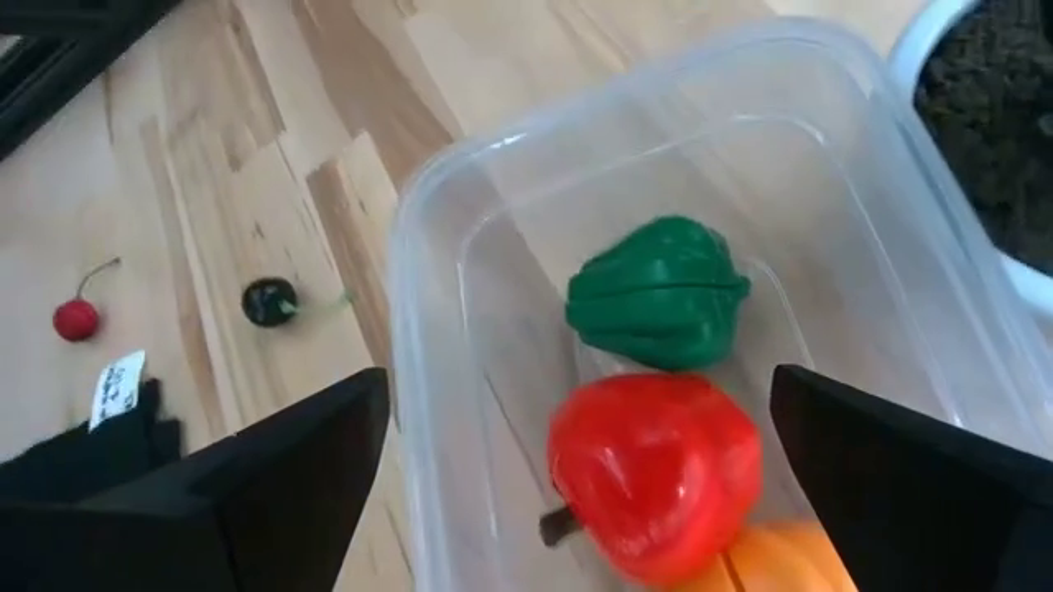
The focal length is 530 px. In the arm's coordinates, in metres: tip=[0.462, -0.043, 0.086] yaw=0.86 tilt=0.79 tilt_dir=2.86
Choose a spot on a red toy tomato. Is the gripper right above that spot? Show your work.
Red toy tomato: pixel (652, 436)
Where the gripper would land: (628, 407)
Gap right in the image ≈ 0.005 m
Gap up in the image ≈ -0.007 m
Image right, in the arm's axes = (cos(yaw), sin(yaw)) = (cos(0.86), sin(0.86)) = (0.652, 0.758)
Image up, in the arm's axes = (-sin(yaw), cos(yaw)) = (-0.758, 0.652)
Move = gap right · image right + gap up · image up = 0.005 · (0.652, 0.758) + (-0.007) · (-0.758, 0.652) = (0.009, -0.001) m
New position = tip + move = (0.462, -0.043) + (0.009, -0.001) = (0.471, -0.044) m
Length of the move = √(0.009² + (-0.001)²) = 0.009 m
Lined up (within 0.02 m)? 0.009 < 0.02, so yes
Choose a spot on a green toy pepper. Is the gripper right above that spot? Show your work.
Green toy pepper: pixel (655, 293)
Where the gripper would land: (628, 407)
Gap right in the image ≈ 0.007 m
Gap up in the image ≈ 0.033 m
Image right, in the arm's axes = (cos(yaw), sin(yaw)) = (cos(0.86), sin(0.86)) = (0.652, 0.758)
Image up, in the arm's axes = (-sin(yaw), cos(yaw)) = (-0.758, 0.652)
Move = gap right · image right + gap up · image up = 0.007 · (0.652, 0.758) + 0.033 · (-0.758, 0.652) = (-0.020, 0.027) m
New position = tip + move = (0.462, -0.043) + (-0.020, 0.027) = (0.442, -0.016) m
Length of the move = √((-0.020)² + 0.027²) = 0.034 m
Lined up (within 0.02 m)? 0.034 ≥ 0.02, so no
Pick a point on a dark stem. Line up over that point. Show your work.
Dark stem: pixel (561, 525)
Where the gripper would land: (628, 407)
Gap right in the image ≈ -0.039 m
Gap up in the image ≈ -0.033 m
Image right, in the arm's axes = (cos(yaw), sin(yaw)) = (cos(0.86), sin(0.86)) = (0.652, 0.758)
Image up, in the arm's axes = (-sin(yaw), cos(yaw)) = (-0.758, 0.652)
Move = gap right · image right + gap up · image up = -0.039 · (0.652, 0.758) + (-0.033) · (-0.758, 0.652) = (0.000, -0.051) m
New position = tip + move = (0.462, -0.043) + (0.000, -0.051) = (0.462, -0.094) m
Length of the move = √(0.000² + (-0.051)²) = 0.051 m
Lined up before the move (within 0.02 m)? 0.051 ≥ 0.02, so no
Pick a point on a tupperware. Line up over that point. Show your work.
Tupperware: pixel (754, 137)
Where the gripper would land: (628, 407)
Gap right in the image ≈ 0.042 m
Gap up in the image ≈ 0.105 m
Image right, in the arm's axes = (cos(yaw), sin(yaw)) = (cos(0.86), sin(0.86)) = (0.652, 0.758)
Image up, in the arm's axes = (-sin(yaw), cos(yaw)) = (-0.758, 0.652)
Move = gap right · image right + gap up · image up = 0.042 · (0.652, 0.758) + 0.105 · (-0.758, 0.652) = (-0.052, 0.100) m
New position = tip + move = (0.462, -0.043) + (-0.052, 0.100) = (0.410, 0.057) m
Length of the move = √((-0.052)² + 0.100²) = 0.113 m
Lined up before the move (within 0.02 m)? 0.113 ≥ 0.02, so no
